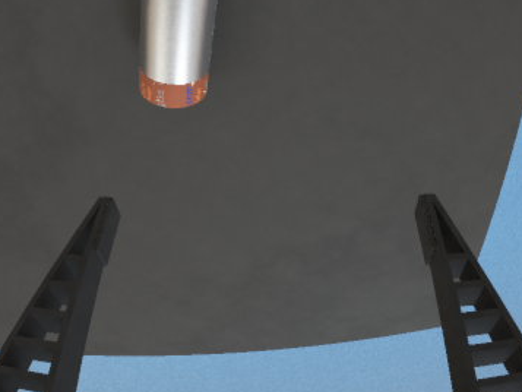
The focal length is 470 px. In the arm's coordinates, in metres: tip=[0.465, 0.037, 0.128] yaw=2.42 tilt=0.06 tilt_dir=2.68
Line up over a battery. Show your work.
Battery: at (177, 30)
Spot straight below the gripper: (260, 39)
Offset right in the picture ≈ -0.032 m
Offset up in the picture ≈ 0.026 m
Picture right, in the arm's axes = (cos(yaw), sin(yaw)) = (cos(2.42), sin(2.42)) = (-0.751, 0.661)
Picture up, in the arm's axes = (-sin(yaw), cos(yaw)) = (-0.661, -0.751)
Move = offset right · picture right + offset up · picture up = -0.032 · (-0.751, 0.661) + 0.026 · (-0.661, -0.751) = (0.007, -0.041) m
Goal = tip + move = (0.465, 0.037) + (0.007, -0.041) = (0.472, -0.004) m
Distance to move = √(0.007² + (-0.041)²) = 0.042 m
Already lined up (within 0.02 m)? 0.042 ≥ 0.02, so no
